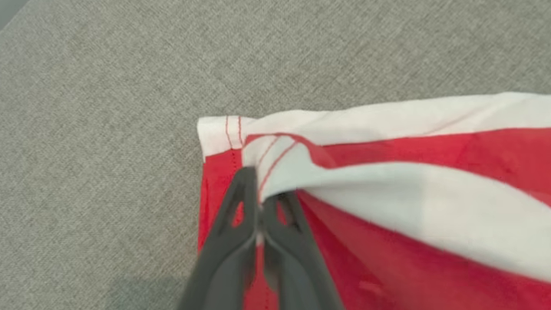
Input: From where this photo was taken, how far away is the spot at pixel (x=548, y=26)? [cm]
Output: 14.4 cm.
Input: Tell me how far into the scene the spot at pixel (x=257, y=111) sits, measured from the camera. [cm]
Output: 15.1 cm.
Input: depth from camera for the spot at pixel (x=69, y=222)
[cm]
Output: 15.5 cm.
